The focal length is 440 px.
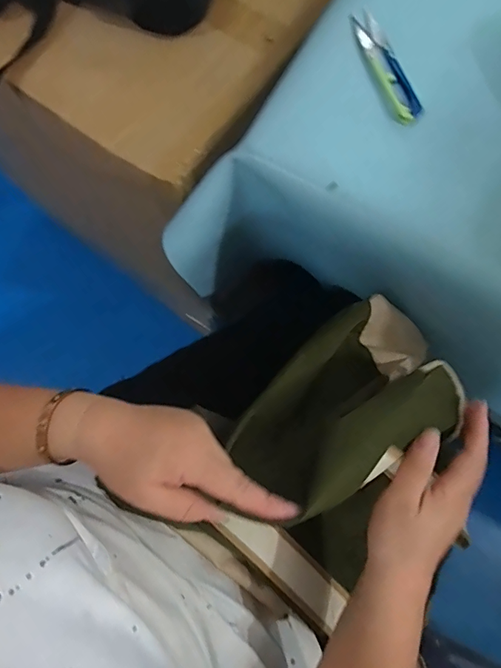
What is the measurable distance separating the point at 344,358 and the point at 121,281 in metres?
0.538

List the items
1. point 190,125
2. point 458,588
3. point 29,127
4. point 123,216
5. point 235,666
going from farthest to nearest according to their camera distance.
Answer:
1. point 458,588
2. point 123,216
3. point 29,127
4. point 190,125
5. point 235,666

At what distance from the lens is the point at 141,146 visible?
0.440 meters

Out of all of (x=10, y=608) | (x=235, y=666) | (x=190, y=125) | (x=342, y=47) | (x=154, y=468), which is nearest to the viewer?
(x=10, y=608)

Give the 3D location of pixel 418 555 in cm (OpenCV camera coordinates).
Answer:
(11.8, 15.6, 31.0)

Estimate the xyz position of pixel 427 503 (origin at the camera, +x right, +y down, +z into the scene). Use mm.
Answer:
(125, 120, 312)

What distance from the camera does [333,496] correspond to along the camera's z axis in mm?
299

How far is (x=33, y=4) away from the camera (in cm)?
46.2

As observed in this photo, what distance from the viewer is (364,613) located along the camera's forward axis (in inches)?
12.35

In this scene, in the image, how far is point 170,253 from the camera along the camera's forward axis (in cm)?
48.3

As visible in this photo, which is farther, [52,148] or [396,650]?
[52,148]

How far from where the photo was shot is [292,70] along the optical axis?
0.402m

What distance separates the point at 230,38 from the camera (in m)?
0.463

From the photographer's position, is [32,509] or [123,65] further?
[123,65]

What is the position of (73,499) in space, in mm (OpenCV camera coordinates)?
(-144, 135, 360)

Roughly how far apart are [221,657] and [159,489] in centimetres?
16.0

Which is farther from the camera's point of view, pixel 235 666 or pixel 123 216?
pixel 123 216

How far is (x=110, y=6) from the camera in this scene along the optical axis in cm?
45.9

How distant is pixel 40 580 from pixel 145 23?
19.82 inches

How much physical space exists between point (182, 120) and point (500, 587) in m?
1.115

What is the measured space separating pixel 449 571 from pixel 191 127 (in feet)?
3.579

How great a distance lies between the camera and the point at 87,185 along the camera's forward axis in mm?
669

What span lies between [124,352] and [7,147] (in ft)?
1.433
